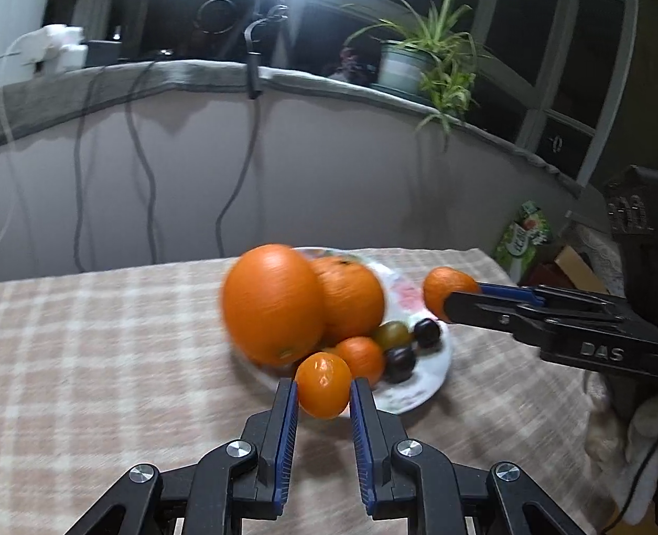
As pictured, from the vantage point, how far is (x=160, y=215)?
437mm

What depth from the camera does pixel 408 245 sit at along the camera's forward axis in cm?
69.8

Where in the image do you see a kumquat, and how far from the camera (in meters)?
(324,384), 0.115 meters

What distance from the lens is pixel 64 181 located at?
1.081 ft

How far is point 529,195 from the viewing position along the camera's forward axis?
772mm

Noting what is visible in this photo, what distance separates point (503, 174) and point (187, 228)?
2.295 feet

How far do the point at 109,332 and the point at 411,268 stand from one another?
33.7 cm

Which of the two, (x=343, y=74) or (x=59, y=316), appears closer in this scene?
(x=59, y=316)

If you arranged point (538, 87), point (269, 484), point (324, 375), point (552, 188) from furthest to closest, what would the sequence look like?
point (538, 87), point (552, 188), point (324, 375), point (269, 484)

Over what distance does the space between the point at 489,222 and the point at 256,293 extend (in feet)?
2.541

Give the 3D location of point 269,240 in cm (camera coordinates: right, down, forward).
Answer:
(-10.1, -4.7, 54.8)

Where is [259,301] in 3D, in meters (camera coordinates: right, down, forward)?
(-0.036, 0.017, 0.164)

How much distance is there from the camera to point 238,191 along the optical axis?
1.556 ft

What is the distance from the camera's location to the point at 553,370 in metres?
0.295

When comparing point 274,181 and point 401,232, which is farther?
point 401,232

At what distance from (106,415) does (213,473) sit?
15.1 cm

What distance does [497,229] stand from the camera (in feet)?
2.621

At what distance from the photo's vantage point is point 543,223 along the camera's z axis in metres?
0.734
